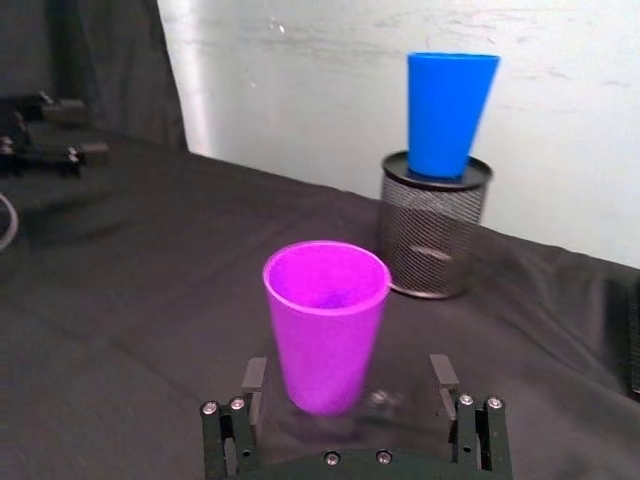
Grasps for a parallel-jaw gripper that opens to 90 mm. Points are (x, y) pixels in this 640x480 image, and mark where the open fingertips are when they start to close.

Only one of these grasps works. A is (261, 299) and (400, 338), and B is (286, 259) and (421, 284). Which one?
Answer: A

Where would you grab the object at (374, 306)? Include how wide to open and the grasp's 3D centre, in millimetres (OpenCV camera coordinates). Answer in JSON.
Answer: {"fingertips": [[248, 314], [405, 320]], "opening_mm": 84, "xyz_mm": [4, 41, 210]}

